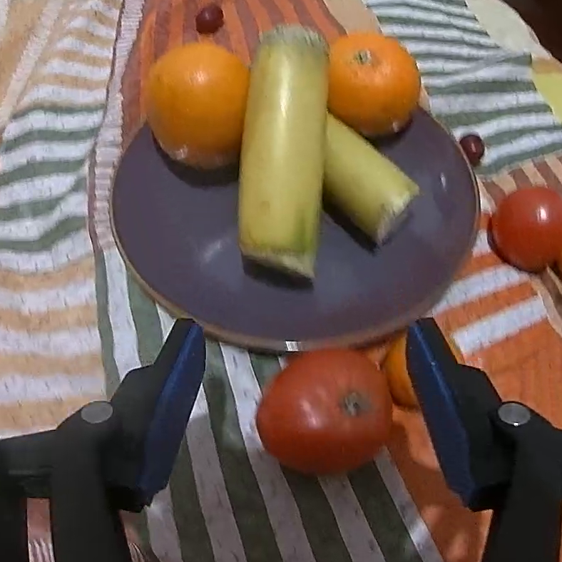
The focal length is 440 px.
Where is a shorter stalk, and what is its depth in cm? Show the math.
Position in the image: (363, 177)
Endpoints: (333, 204), (379, 151)
Span in pixels = √((379 − 333)² + (204 − 151)²) = 70 px
Real span ≈ 3.4 cm
Depth = focal length × real span / span in pixels = 440 × 3.4 / 70 = 21.4 cm
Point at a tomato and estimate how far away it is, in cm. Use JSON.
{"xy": [324, 420], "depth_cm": 12.9}
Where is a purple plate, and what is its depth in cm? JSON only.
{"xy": [192, 256], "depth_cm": 20.3}
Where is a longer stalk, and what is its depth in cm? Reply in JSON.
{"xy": [282, 145], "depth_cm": 18.5}
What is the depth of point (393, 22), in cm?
34.5
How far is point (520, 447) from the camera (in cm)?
6.4
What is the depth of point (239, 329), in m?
0.17
